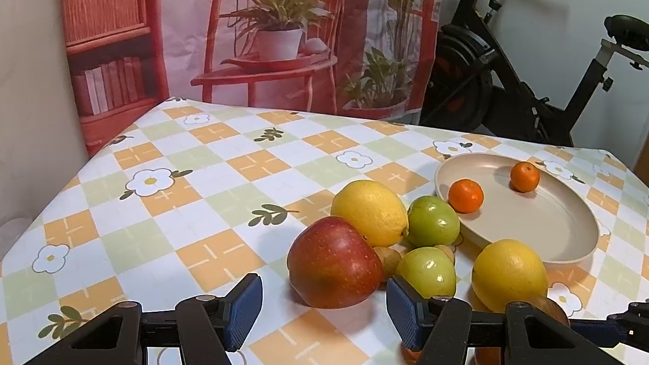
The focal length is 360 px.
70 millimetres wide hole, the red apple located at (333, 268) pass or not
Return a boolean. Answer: true
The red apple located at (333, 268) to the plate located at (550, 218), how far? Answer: around 286 millimetres
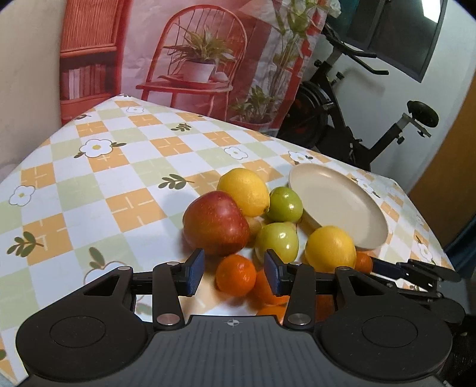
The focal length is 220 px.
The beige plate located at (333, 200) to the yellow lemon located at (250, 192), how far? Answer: around 197 millimetres
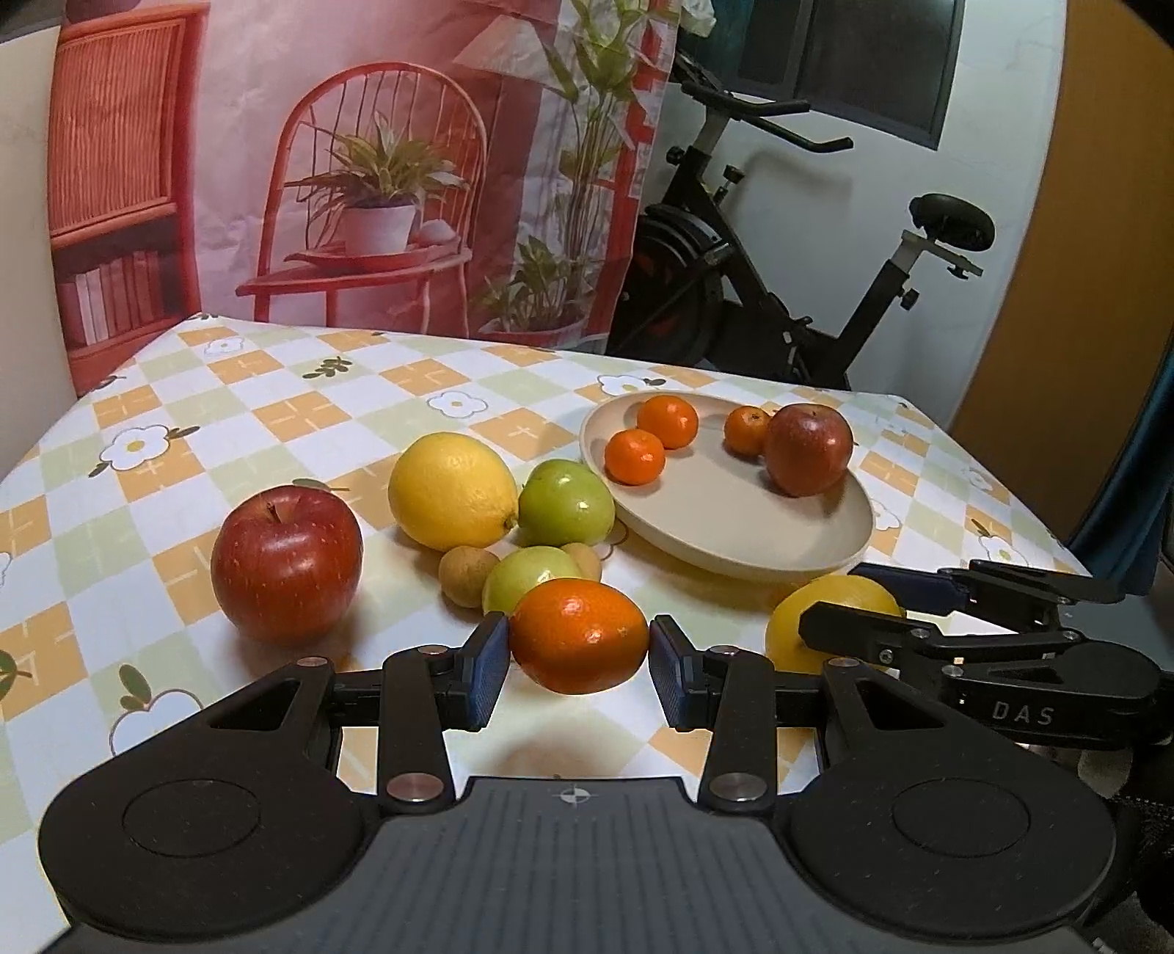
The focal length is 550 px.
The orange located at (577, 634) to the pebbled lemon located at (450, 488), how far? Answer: around 121 millimetres
